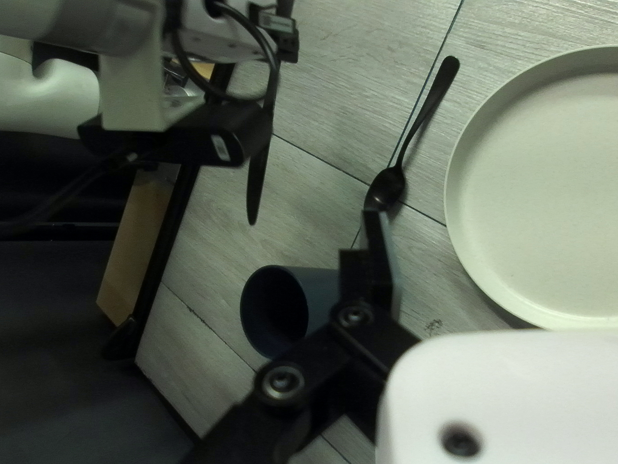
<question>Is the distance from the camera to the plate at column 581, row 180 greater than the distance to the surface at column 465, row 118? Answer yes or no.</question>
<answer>No</answer>
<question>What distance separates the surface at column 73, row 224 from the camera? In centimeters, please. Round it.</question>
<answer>115 centimeters</answer>
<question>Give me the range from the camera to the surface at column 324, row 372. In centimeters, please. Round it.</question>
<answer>10 centimeters</answer>
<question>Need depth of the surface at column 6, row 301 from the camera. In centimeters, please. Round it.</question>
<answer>88 centimeters</answer>
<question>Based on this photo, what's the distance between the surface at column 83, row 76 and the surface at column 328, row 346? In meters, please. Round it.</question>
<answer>0.63 meters</answer>
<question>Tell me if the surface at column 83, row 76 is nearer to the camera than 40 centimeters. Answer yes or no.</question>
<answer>No</answer>
